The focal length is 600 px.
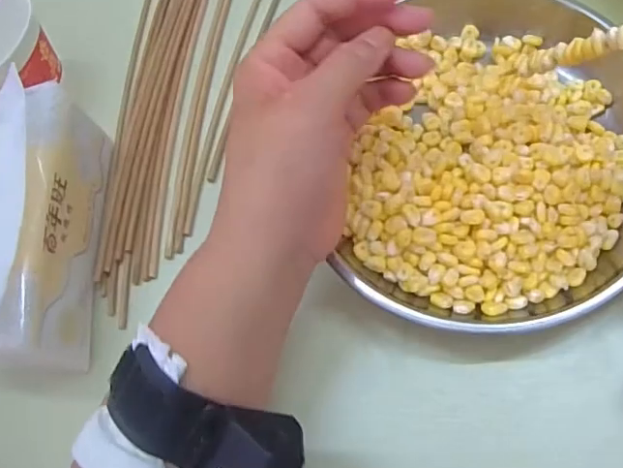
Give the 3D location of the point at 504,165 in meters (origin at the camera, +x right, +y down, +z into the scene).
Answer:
(0.104, -0.037, 0.309)

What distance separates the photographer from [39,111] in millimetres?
298

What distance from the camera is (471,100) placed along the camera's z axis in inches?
13.04

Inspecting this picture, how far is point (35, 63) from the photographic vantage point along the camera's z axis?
36.8cm

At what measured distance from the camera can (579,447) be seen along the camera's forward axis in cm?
26.4

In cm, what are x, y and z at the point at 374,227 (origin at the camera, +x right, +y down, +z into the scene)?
(3.3, -0.3, 30.8)

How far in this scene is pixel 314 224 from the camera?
9.77 inches

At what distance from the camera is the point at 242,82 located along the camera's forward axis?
0.823 feet

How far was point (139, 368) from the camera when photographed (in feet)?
0.78

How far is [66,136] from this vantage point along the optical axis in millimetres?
317

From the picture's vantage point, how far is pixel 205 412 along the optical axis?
9.33 inches
